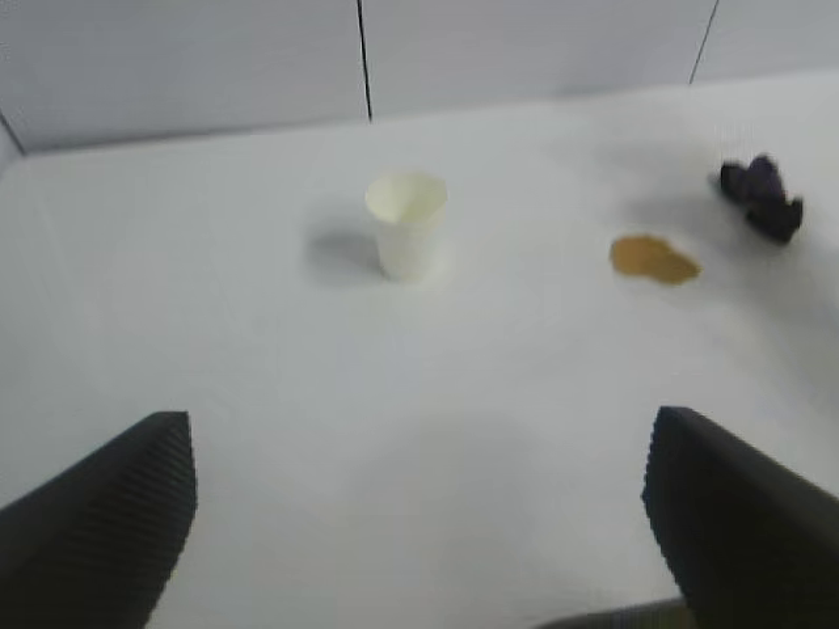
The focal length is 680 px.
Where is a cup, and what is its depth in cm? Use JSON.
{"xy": [407, 202], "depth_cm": 59.2}
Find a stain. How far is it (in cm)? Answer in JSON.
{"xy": [648, 256], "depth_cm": 62.3}
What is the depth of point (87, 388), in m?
0.523
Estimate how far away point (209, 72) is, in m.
0.727
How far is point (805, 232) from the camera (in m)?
0.643
